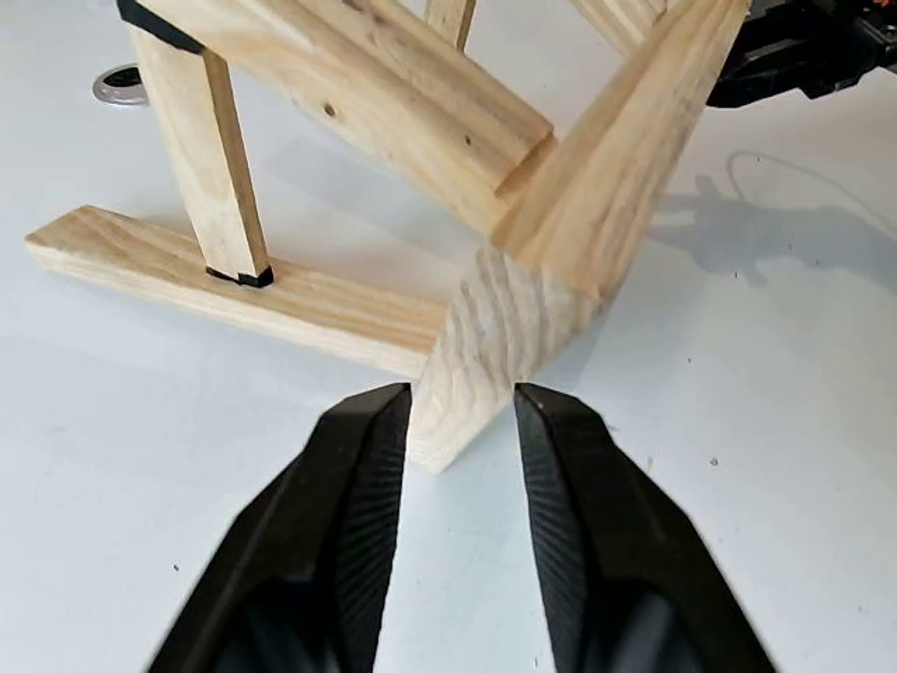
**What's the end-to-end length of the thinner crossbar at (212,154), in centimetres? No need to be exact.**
around 9 centimeters

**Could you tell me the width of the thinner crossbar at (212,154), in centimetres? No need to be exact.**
The thinner crossbar at (212,154): about 3 centimeters.

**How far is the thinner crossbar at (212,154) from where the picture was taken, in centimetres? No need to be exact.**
Roughly 15 centimeters from the viewpoint.

